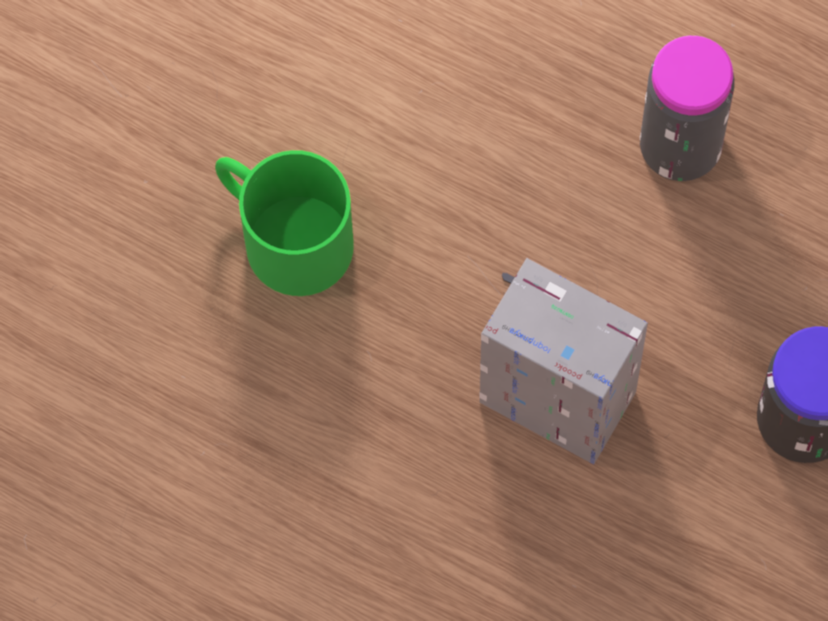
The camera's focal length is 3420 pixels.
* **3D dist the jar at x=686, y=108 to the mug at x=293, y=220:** 0.3 m
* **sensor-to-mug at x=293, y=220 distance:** 2.7 m
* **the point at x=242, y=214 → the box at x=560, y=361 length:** 0.3 m
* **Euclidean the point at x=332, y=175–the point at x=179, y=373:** 0.2 m
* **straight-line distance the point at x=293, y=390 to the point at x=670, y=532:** 0.3 m
